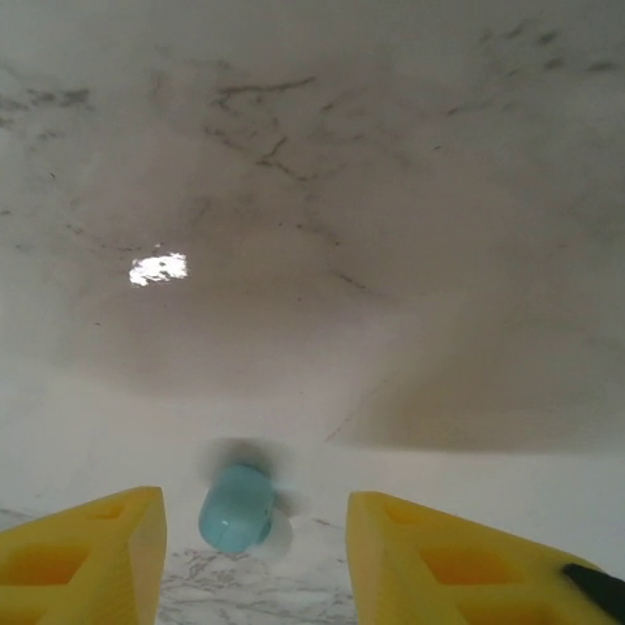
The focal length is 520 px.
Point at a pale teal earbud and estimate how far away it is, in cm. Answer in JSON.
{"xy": [236, 508], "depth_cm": 10.6}
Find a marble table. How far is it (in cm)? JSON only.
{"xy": [228, 262], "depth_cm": 8.5}
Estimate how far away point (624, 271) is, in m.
0.07
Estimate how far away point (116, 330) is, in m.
0.10
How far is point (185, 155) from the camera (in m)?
0.08
